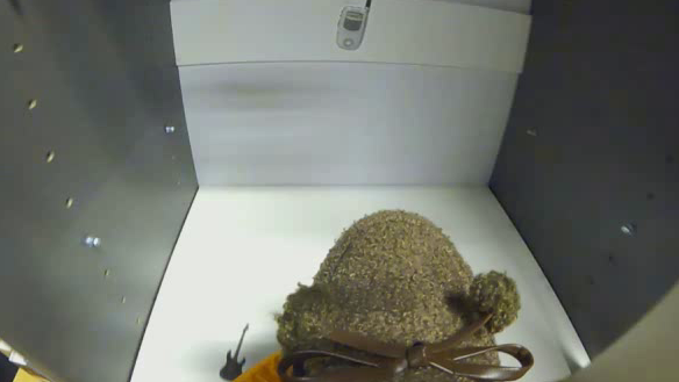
Along the optical axis, the small phone sticker at pixel (354, 26) is offset behind the guitar sticker at pixel (234, 359) by 84mm.
The straight-line distance between the small phone sticker at pixel (354, 26) and the guitar sticker at pixel (234, 359) is 321mm.
In this image, the depth of the surface at (638, 128) is roughly 186mm.
The distance from the camera to the surface at (150, 260) is 267mm.
